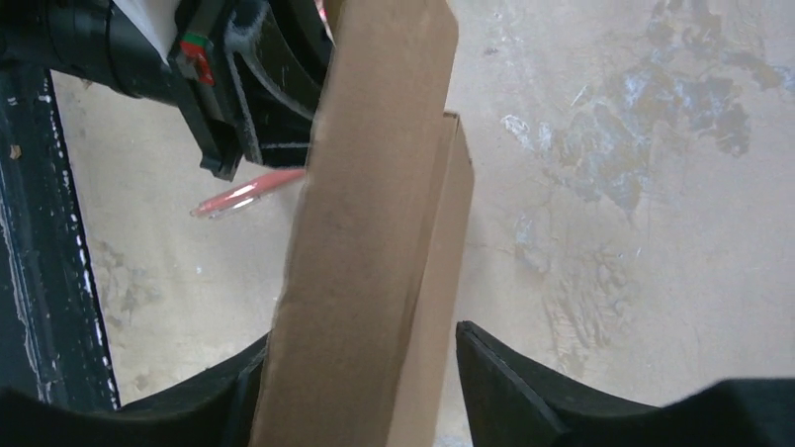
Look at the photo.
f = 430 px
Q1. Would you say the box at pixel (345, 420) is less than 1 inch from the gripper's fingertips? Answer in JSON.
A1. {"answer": false}

